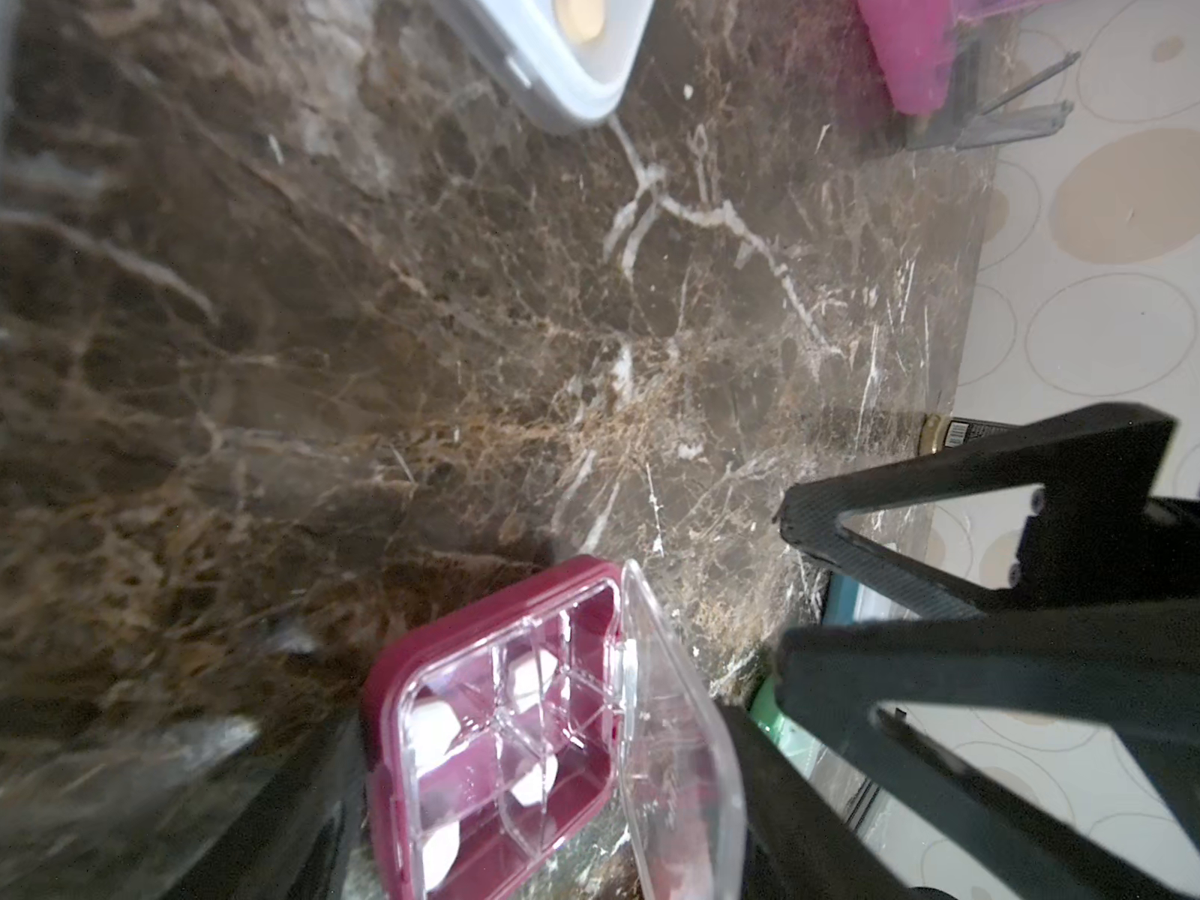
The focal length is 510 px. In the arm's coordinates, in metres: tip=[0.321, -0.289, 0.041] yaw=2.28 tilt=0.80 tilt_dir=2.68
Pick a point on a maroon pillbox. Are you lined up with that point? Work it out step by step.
Maroon pillbox: at (498, 726)
Going straight down, the gripper lands at: (472, 688)
Error right in the image ≈ 0.006 m
Error up in the image ≈ -0.012 m
Image right, in the arm's axes = (cos(yaw), sin(yaw)) = (cos(2.28), sin(2.28)) = (-0.651, 0.759)
Image up, in the arm's axes = (-sin(yaw), cos(yaw)) = (-0.759, -0.651)
Move = error right × image right + error up × image up = 0.006 × (-0.651, 0.759) + (-0.012) × (-0.759, -0.651) = (0.005, 0.012) m
Goal = tip + move = (0.321, -0.289) + (0.005, 0.012) = (0.326, -0.277) m
Distance to move = √(0.005² + 0.012²) = 0.013 m
Lined up (within 0.02 m)? 0.013 < 0.02, so yes
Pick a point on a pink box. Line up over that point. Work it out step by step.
Pink box: at (909, 53)
Going straight down, the gripper lands at: (472, 688)
Error right in the image ≈ 0.237 m
Error up in the image ≈ 0.187 m
Image right, in the arm's axes = (cos(yaw), sin(yaw)) = (cos(2.28), sin(2.28)) = (-0.651, 0.759)
Image up, in the arm's axes = (-sin(yaw), cos(yaw)) = (-0.759, -0.651)
Move = error right × image right + error up × image up = 0.237 × (-0.651, 0.759) + 0.187 × (-0.759, -0.651) = (-0.296, 0.058) m
Goal = tip + move = (0.321, -0.289) + (-0.296, 0.058) = (0.025, -0.231) m
Distance to move = √((-0.296)² + 0.058²) = 0.302 m
Lined up already (within 0.02 m)? 0.302 ≥ 0.02, so no
